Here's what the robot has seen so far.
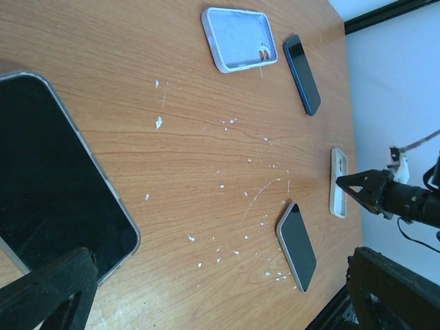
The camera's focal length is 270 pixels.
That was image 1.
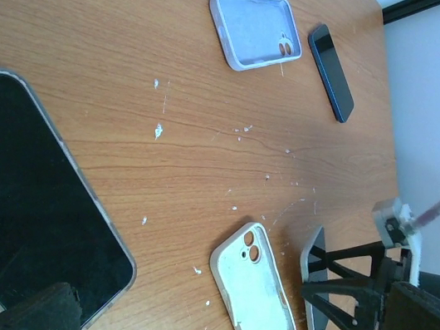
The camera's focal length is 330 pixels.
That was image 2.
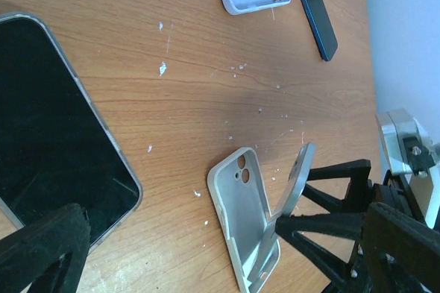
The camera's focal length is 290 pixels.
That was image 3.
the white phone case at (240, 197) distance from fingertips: 23 cm.
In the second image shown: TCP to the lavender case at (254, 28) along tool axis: 33 cm.
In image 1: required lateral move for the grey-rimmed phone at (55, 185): Left.
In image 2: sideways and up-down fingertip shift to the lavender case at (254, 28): Right by 3 cm, up by 8 cm.
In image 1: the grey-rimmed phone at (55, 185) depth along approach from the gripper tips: 8 cm.
